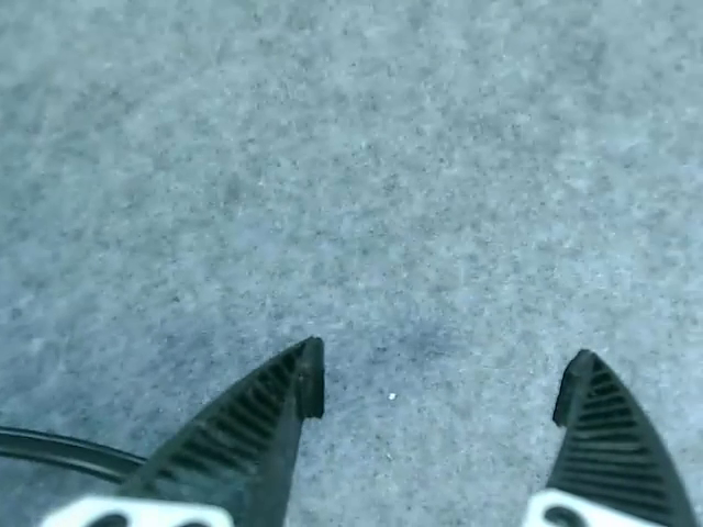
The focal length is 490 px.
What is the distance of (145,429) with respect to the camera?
0.15 meters

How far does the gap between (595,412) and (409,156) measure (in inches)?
3.95

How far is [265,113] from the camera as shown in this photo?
0.17 metres

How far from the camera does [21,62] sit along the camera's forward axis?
16.2 cm

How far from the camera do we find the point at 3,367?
153 mm

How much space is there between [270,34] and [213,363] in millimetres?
111

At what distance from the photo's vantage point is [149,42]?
0.543ft

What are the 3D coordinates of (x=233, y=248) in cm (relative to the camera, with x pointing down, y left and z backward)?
(-0.5, 4.3, -16.1)

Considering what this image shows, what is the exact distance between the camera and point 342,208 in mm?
165

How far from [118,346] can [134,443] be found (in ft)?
0.10

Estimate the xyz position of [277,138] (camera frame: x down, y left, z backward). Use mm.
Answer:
(-42, 29, -166)

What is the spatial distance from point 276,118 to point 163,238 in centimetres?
5.4

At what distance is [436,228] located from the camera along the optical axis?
0.17 meters

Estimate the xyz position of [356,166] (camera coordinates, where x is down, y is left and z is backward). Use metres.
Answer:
(-0.033, 0.003, -0.167)

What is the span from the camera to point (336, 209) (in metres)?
0.17

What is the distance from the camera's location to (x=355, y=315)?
16.1 centimetres

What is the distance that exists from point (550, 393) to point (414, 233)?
69 mm

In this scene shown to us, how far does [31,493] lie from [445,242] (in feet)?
0.49
